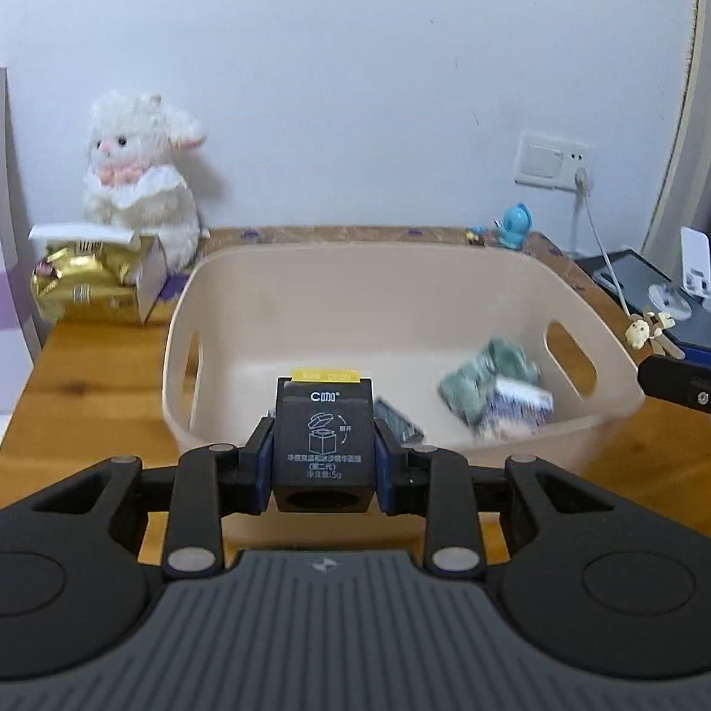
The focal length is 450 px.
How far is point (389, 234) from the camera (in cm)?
68.0
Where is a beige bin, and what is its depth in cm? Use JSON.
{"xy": [395, 312], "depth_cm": 40.5}
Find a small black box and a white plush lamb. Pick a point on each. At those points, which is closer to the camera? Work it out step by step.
Small black box: at (325, 421), depth ≈ 13.8 cm
White plush lamb: at (134, 189), depth ≈ 47.8 cm
Compare the depths: 13.8 < 47.8
Closer: small black box
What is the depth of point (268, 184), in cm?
64.1
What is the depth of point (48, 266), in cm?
43.5
